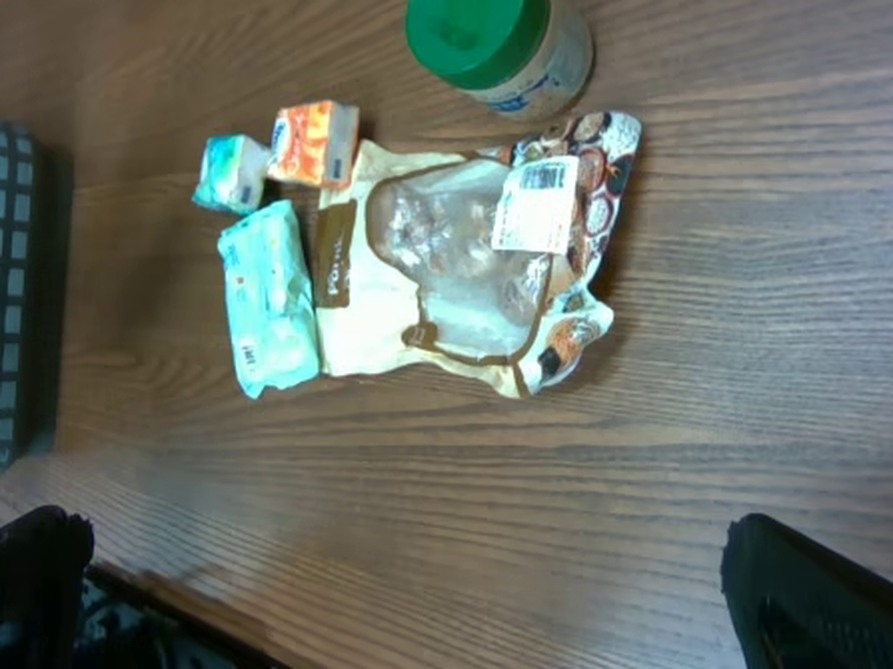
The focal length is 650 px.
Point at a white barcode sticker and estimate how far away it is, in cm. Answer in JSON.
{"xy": [536, 202], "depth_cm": 32.6}
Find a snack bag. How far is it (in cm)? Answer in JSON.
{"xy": [460, 236], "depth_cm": 35.9}
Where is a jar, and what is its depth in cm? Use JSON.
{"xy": [496, 30], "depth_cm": 28.5}
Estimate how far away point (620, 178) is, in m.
0.309
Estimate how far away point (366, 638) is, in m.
0.416
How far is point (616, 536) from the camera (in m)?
0.326
